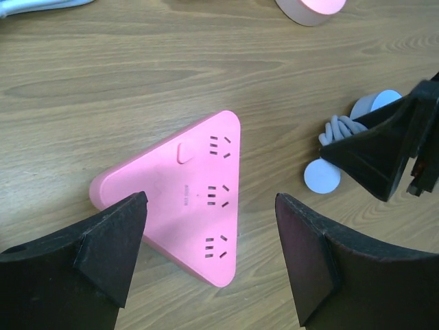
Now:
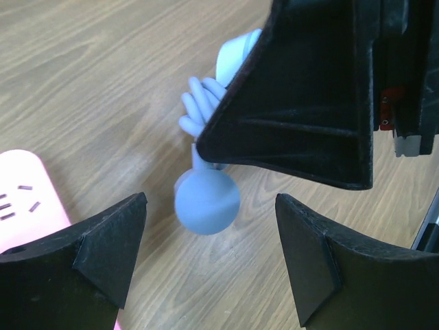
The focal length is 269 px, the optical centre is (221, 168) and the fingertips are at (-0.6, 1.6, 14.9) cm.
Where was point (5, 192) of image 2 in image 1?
[217, 136]
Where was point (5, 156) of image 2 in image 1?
[225, 112]
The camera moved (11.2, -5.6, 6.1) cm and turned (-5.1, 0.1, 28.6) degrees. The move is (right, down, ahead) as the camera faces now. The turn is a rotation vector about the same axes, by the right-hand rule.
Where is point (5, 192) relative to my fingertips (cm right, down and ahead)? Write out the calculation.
Match in image 1: (217, 136)
Lens distortion: small
Without the rotation = (217, 136) rotated by (5.1, -0.1, -28.6) degrees = (196, 118)
Parallax in x = 196 - 5 = 191 px
Pixels from centre = 196 - 221 = -25 px
Depth = (focal length · move right - pixels from centre · move ahead) / parallax = (269 · 11.2 - (-25) · 6.1) / 191 = (3012.8 - (-152.5)) / 191 = 3165.3 / 191 = 16.6 cm
Right of the camera ≈ -13.5 cm
Down from the camera ≈ 1.5 cm
Offset = (right, down, depth) - fingertips = (-13.5, 1.5, 16.6) - (-0.6, 1.6, 14.9) = (-12.9, -0.1, 1.7) cm
Between the fingers? no
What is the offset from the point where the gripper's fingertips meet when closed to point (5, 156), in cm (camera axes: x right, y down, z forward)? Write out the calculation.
Match in image 1: (225, 112)
Lens distortion: small
Without the rotation = (225, 112) rotated by (5.1, -0.1, -28.6) degrees = (191, 93)
Parallax in x = 191 - 5 = 186 px
Pixels from centre = 191 - 221 = -30 px
Depth = (focal length · move right - pixels from centre · move ahead) / parallax = (269 · 11.2 - (-30) · 6.1) / 186 = (3012.8 - (-183)) / 186 = 3195.8 / 186 = 17.2 cm
Right of the camera ≈ -14.0 cm
Down from the camera ≈ -0.8 cm
Offset = (right, down, depth) - fingertips = (-14.0, -0.8, 17.2) - (-0.6, 1.6, 14.9) = (-13.4, -2.4, 2.3) cm
Between the fingers? no
